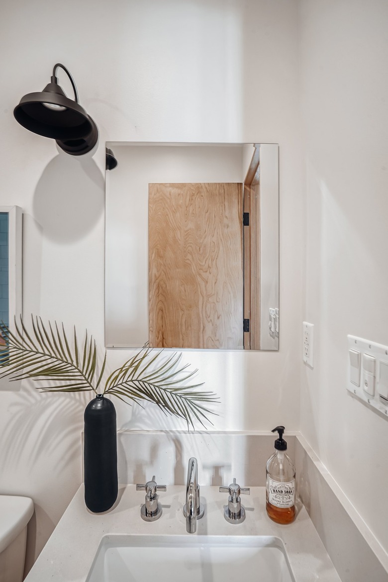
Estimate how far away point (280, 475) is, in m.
0.821
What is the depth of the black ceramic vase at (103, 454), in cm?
83.6
